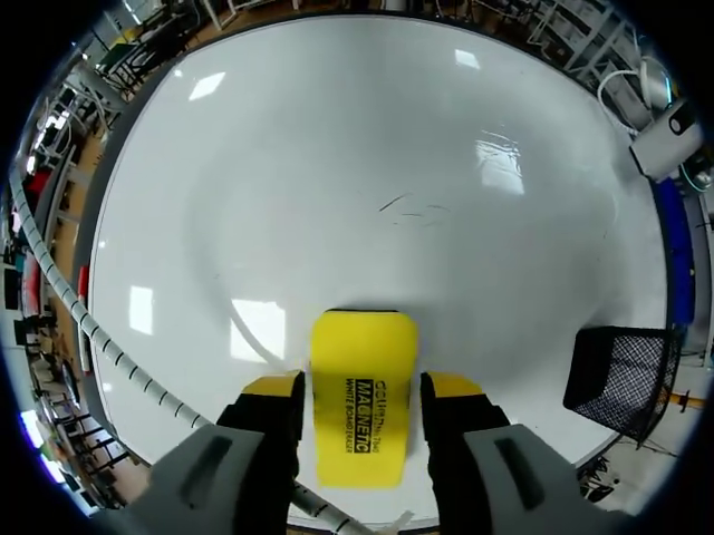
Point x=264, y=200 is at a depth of 5.5 inches.
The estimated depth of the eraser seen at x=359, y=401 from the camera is 3.6 inches.
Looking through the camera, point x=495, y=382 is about 5.0 inches away.
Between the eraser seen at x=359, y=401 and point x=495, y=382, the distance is 3.9 inches.
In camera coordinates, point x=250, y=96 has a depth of 6.0 inches.
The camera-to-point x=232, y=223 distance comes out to 5.4 inches.
